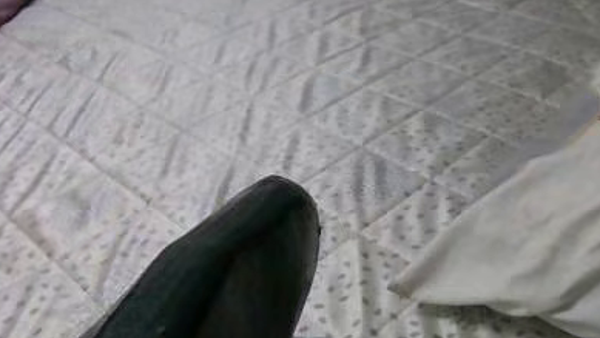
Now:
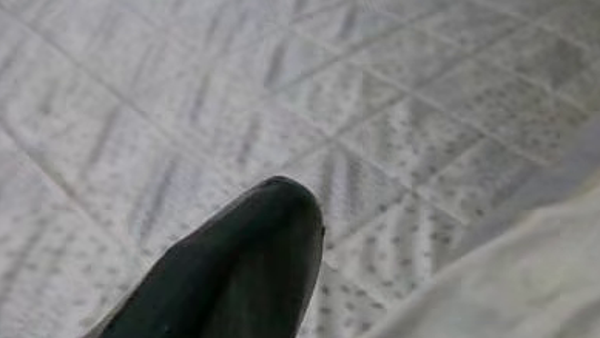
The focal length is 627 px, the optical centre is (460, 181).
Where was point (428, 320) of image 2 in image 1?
[451, 254]
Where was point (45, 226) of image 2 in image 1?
[130, 225]
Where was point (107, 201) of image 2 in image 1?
[178, 204]
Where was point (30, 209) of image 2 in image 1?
[116, 214]
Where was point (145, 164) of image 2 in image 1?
[206, 175]
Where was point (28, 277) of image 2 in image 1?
[121, 261]
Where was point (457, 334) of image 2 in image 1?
[475, 261]
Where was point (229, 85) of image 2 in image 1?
[269, 113]
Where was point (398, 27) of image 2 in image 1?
[408, 60]
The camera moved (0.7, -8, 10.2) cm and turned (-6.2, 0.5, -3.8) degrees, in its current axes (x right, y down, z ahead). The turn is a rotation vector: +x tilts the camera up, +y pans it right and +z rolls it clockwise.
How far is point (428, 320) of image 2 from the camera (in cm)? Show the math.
In image 1: (451, 254)
Lens distortion: small
Without the rotation = (451, 254) rotated by (6.2, -0.5, 3.8) degrees = (443, 185)
Disparity in y = 185 - 320 = -135 px
Pixels from centre = 185 - 181 = 4 px
Depth = (focal length * move down - pixels from centre * move ahead) / disparity = (627 * (-8) - 4 * 10.2) / (-135) = (-5016 - 40.8) / (-135) = -5056.8 / (-135) = 37.5 cm
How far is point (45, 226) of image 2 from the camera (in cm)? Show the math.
In image 1: (130, 225)
Lens distortion: small
Without the rotation = (130, 225) rotated by (6.2, -0.5, 3.8) degrees = (123, 135)
Disparity in y = 135 - 226 = -91 px
Pixels from centre = 135 - 181 = -46 px
Depth = (focal length * move down - pixels from centre * move ahead) / disparity = (627 * (-8) - (-46) * 10.2) / (-91) = (-5016 - (-469.2)) / (-91) = -4546.8 / (-91) = 50.0 cm
